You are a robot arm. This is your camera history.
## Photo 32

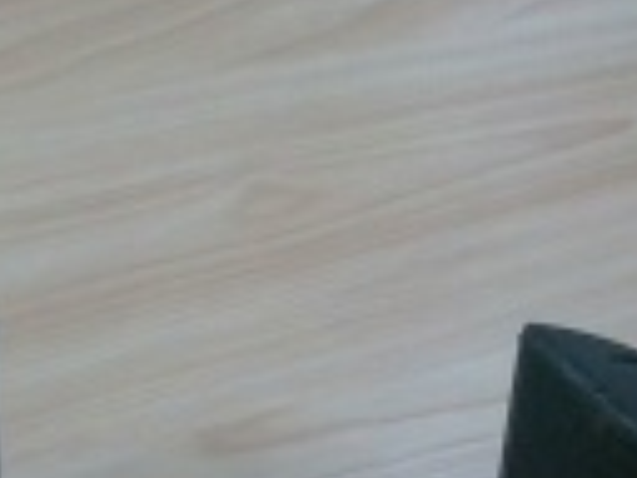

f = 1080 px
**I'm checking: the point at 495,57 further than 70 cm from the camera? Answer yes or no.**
no

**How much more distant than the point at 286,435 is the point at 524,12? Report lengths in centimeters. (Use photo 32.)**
It's 11.4 cm farther away.

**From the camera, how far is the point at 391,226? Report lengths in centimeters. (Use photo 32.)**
I'd say 25.8 cm.

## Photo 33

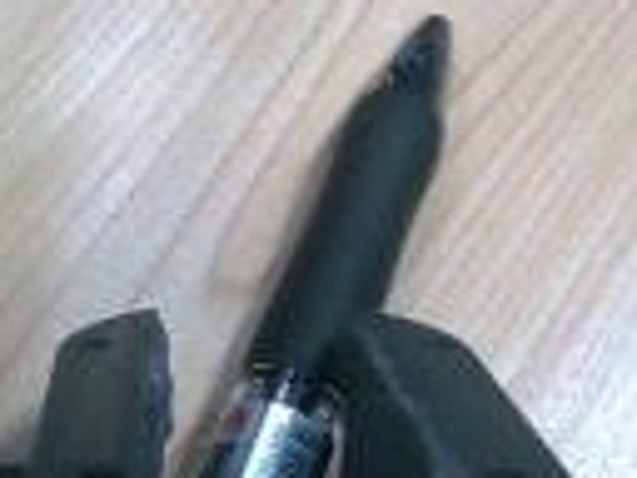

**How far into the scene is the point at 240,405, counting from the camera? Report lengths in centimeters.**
Roughly 9.6 cm.

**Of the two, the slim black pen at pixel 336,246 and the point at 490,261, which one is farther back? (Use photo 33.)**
Looks like the point at 490,261.

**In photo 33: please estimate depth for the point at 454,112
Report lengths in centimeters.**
Looks like 14.2 cm.

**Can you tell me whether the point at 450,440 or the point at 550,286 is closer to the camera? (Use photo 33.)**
The point at 450,440 is nearer the lens.

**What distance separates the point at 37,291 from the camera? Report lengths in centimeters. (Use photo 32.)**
22.5 cm, roughly.

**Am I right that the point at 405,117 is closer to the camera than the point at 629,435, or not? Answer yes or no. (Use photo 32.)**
no

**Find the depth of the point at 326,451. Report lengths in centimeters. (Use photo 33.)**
About 9.7 cm from the camera.

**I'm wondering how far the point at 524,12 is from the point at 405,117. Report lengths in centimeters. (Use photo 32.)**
Just about 6.3 cm.

